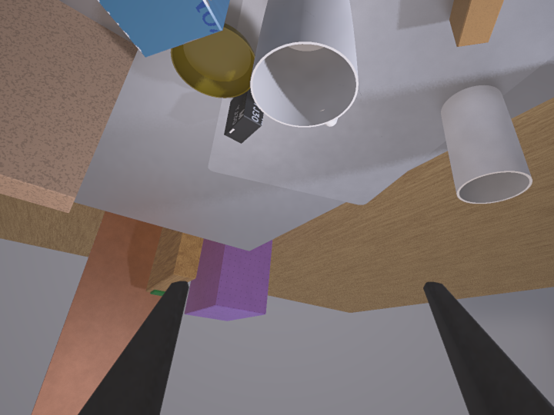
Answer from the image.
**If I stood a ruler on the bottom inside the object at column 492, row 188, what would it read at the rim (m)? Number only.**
0.097

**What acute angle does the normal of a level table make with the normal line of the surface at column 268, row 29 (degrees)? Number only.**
88

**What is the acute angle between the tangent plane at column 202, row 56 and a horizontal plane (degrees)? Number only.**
0

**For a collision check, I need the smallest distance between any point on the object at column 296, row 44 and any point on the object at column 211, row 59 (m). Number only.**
0.017

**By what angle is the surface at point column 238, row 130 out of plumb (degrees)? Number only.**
90

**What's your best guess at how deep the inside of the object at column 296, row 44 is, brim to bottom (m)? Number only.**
0.089

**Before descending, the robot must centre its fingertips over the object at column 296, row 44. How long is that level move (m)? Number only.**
0.053

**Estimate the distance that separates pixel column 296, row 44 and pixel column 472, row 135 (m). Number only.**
0.206

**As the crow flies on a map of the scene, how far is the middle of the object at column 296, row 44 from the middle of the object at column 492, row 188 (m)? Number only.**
0.208

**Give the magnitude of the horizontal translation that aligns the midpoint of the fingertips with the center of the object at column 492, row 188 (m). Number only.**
0.234

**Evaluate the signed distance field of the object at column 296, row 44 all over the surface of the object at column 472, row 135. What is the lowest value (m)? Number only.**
0.125

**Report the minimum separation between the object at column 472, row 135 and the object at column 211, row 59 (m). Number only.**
0.205

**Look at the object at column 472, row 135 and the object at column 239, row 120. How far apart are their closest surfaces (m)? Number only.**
0.194

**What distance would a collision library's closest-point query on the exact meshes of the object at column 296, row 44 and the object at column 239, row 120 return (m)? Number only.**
0.054

